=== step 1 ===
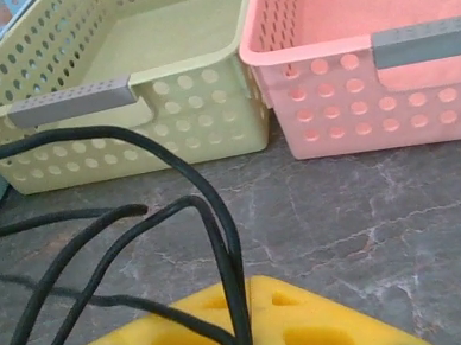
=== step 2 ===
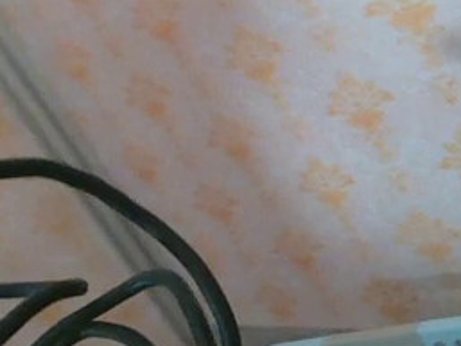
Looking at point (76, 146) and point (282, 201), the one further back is point (76, 146).
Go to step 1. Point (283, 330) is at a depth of 7.3cm.
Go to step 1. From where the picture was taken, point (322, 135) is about 26.0cm away.
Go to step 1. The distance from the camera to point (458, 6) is 33.3cm.
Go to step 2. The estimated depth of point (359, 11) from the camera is 46.7cm.
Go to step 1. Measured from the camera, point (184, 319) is 7.6cm away.
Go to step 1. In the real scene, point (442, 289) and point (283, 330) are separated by 15.6cm, point to point.
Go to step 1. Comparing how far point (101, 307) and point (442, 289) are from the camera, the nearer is point (442, 289).
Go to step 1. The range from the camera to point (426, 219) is 22.7cm.
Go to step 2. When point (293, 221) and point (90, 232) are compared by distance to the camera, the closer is point (293, 221).
